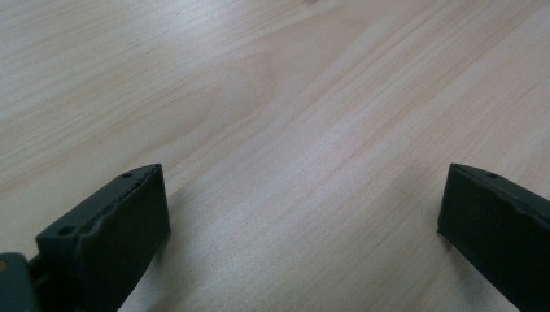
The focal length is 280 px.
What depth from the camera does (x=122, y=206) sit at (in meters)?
0.065

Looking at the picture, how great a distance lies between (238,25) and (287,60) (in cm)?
3.4

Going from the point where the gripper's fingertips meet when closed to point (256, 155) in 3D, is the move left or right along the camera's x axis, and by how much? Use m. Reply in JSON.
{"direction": "left", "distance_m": 0.018}

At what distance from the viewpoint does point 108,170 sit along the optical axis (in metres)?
0.106

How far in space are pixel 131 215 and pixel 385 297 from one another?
7.8 centimetres

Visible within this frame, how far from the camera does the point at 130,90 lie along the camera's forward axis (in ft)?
0.404

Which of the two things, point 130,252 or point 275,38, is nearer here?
point 130,252

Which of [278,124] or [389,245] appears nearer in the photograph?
[389,245]

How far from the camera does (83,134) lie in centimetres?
11.3

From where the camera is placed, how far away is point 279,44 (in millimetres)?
136

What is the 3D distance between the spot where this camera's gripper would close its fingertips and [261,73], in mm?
49

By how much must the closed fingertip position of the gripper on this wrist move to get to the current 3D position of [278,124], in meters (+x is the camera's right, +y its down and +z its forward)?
(-0.009, -0.019, 0.003)

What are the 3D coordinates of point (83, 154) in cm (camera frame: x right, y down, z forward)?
(-7.4, -0.1, 10.9)

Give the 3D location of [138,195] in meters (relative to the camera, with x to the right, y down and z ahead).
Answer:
(-0.035, 0.010, 0.071)

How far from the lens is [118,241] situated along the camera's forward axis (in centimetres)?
6.4

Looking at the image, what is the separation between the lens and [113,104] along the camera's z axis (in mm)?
120

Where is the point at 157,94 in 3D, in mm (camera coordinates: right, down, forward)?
(-51, -27, 122)

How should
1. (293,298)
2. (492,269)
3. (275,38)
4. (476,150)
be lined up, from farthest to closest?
(275,38) → (476,150) → (293,298) → (492,269)

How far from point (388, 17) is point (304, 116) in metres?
0.078

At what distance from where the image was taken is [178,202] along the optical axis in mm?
101

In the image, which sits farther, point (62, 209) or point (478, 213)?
point (62, 209)

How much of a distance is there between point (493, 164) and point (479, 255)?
5.5 centimetres

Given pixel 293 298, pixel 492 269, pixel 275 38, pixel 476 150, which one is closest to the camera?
pixel 492 269

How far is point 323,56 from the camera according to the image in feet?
0.435

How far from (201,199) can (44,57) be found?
0.108 meters

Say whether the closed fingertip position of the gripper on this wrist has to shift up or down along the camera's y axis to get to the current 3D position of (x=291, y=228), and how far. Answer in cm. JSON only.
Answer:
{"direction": "down", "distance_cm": 1.8}

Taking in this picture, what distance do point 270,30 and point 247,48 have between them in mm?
17
